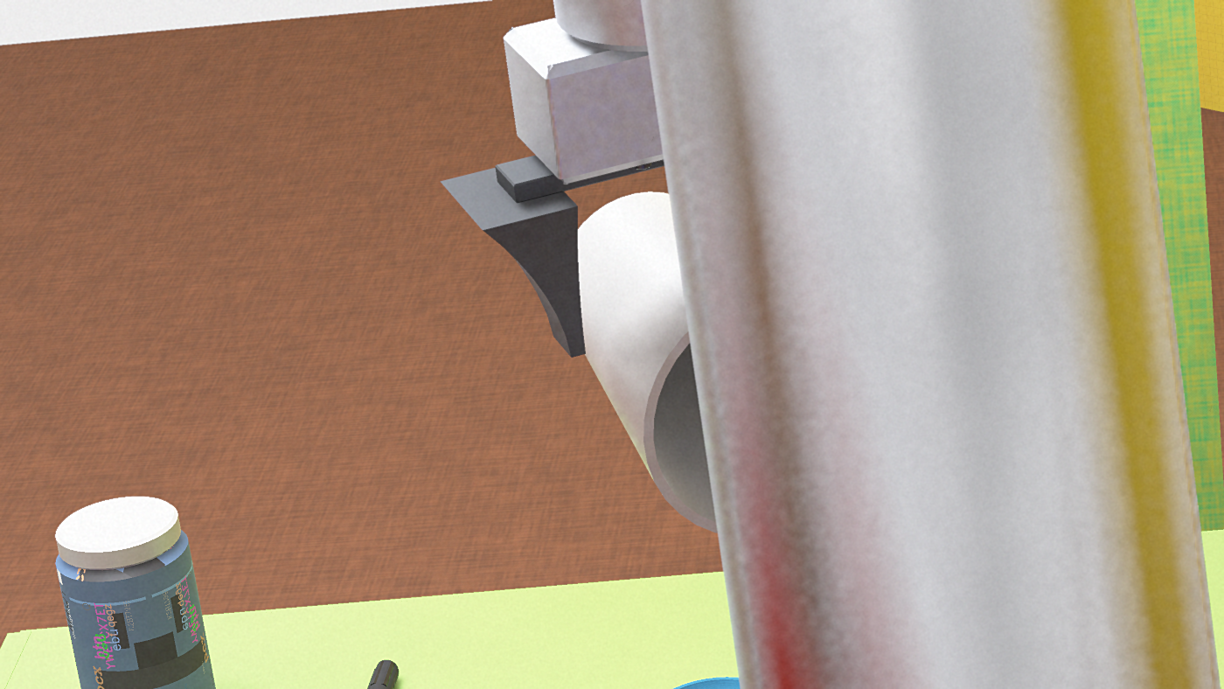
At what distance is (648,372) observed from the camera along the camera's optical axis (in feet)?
3.216

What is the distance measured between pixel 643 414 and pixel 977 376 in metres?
0.441

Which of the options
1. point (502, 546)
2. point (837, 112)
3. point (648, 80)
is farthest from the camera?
point (502, 546)

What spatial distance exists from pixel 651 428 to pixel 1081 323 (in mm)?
441

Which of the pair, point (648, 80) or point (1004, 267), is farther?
point (648, 80)

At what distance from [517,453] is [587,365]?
22.5 cm

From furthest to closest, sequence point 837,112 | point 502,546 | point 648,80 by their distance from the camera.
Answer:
point 502,546 > point 648,80 > point 837,112

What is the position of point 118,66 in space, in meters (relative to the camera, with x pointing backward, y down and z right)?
(-5.026, -0.403, -0.715)

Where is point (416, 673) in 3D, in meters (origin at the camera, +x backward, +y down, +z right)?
(-2.194, 0.208, -0.124)

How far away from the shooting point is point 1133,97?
55.4cm

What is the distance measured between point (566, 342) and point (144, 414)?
281.8 cm

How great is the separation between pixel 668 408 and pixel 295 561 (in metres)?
2.360

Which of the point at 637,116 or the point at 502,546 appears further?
the point at 502,546

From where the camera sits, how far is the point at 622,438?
356.8cm

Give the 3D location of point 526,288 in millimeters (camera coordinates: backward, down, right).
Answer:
(-3996, -64, -98)

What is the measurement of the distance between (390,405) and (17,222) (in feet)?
2.979

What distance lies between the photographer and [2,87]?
16.391 ft

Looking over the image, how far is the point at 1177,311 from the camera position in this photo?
2.610m

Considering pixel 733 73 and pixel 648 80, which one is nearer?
pixel 733 73

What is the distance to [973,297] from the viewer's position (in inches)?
21.17

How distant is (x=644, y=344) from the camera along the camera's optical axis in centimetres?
98.9

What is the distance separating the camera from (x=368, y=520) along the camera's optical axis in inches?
136.11

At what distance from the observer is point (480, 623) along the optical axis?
224.9cm
